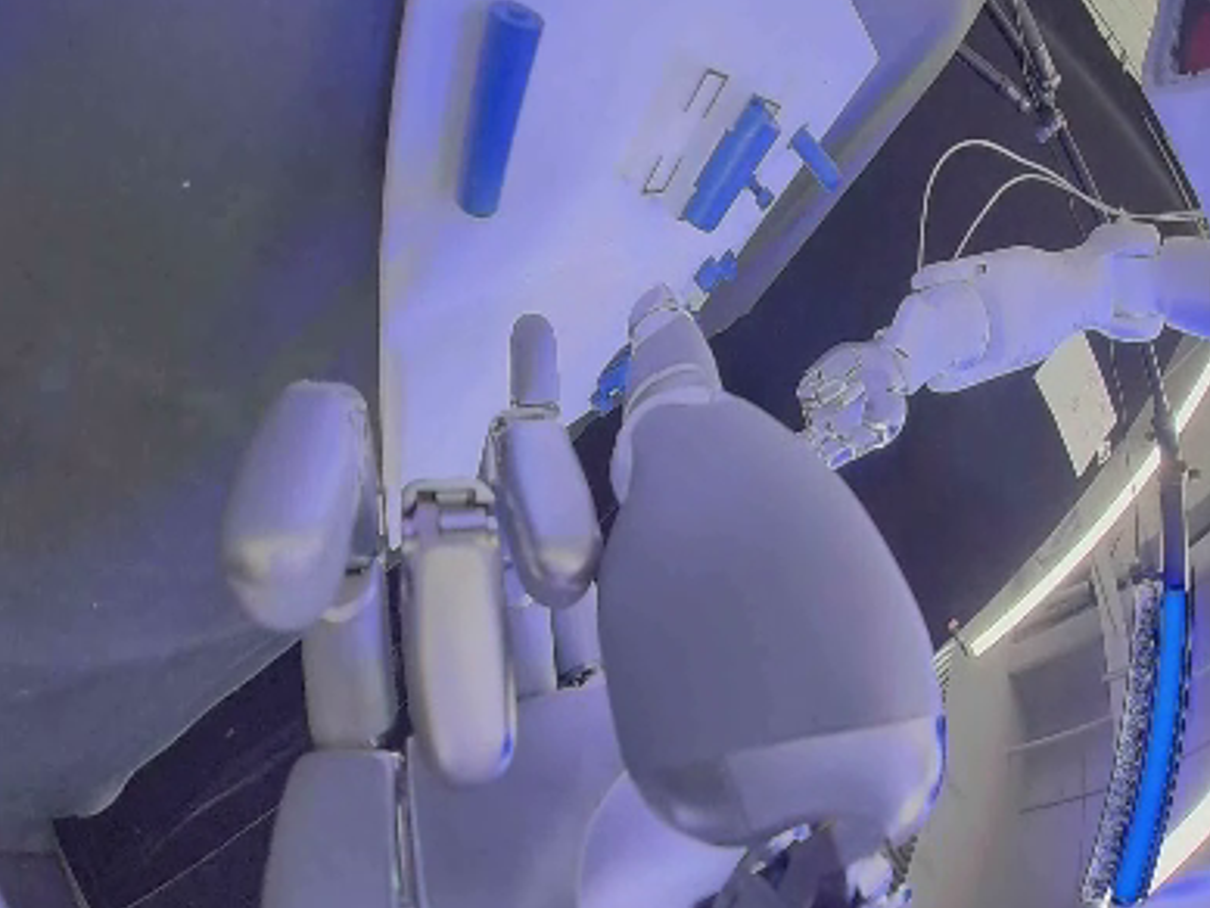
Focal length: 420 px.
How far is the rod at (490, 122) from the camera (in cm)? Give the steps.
True span ≈ 5.0 cm
Edges: (470, 215), (517, 3)
Span in pixels = sqrt((517 - 470)^2 + (215 - 3)^2) = 217 px
Distance from the camera = focal length * true span / span in pixels = 420 * 5.0 / 217 = 9.7 cm
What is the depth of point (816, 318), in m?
0.89
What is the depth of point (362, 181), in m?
0.10
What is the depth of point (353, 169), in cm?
9.0
